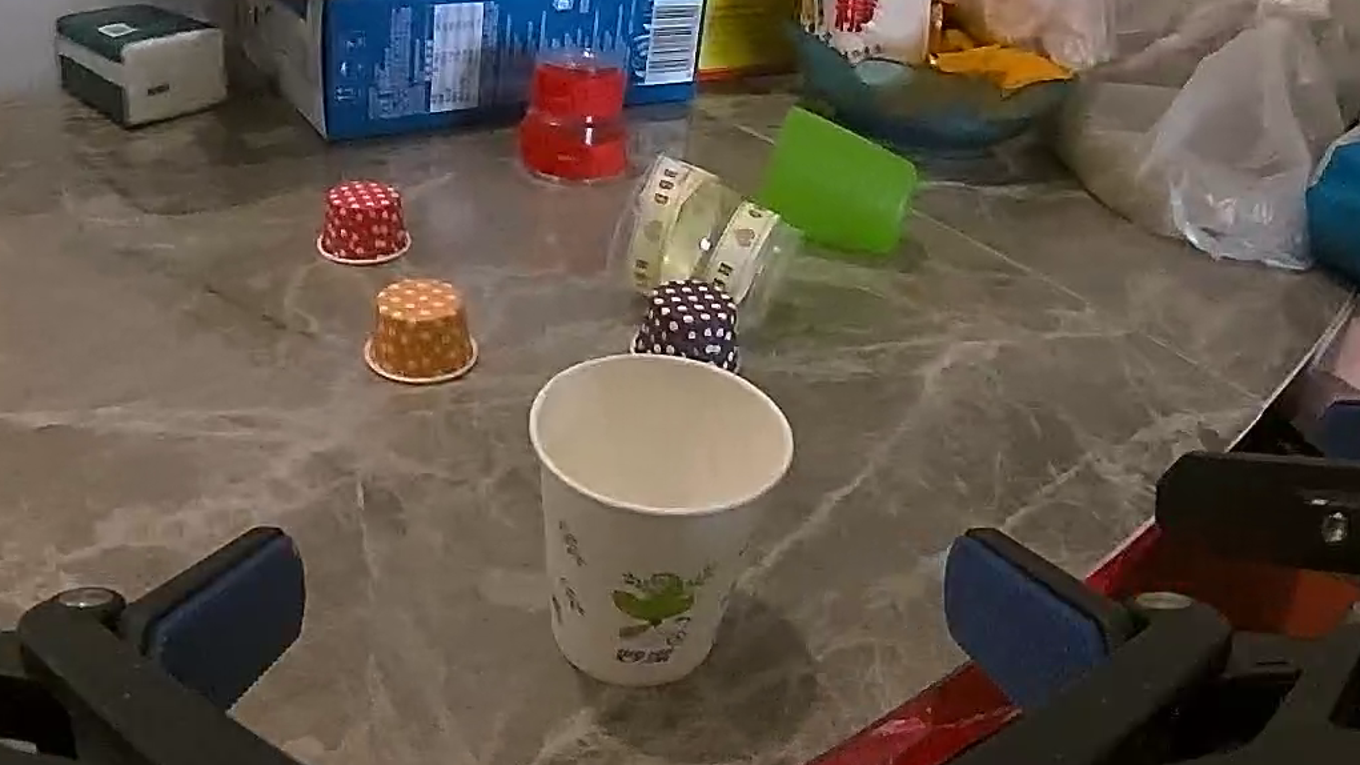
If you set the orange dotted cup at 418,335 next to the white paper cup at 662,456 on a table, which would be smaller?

orange dotted cup

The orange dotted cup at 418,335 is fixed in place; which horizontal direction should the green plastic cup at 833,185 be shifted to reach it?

left

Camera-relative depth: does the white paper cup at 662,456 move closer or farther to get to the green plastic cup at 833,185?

farther

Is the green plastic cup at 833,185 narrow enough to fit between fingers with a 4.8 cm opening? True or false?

False

